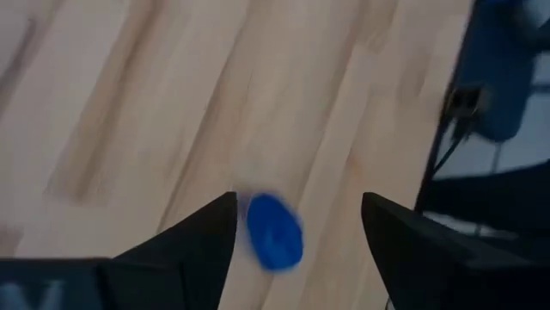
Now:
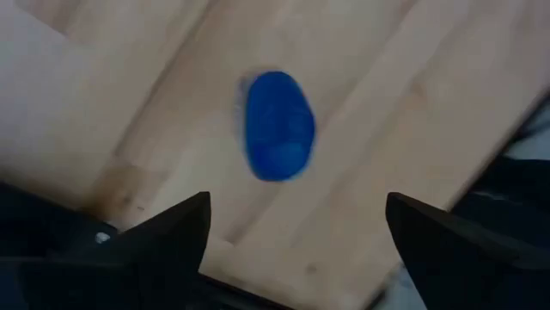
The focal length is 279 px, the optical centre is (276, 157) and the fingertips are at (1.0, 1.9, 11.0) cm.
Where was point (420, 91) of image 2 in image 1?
[355, 162]
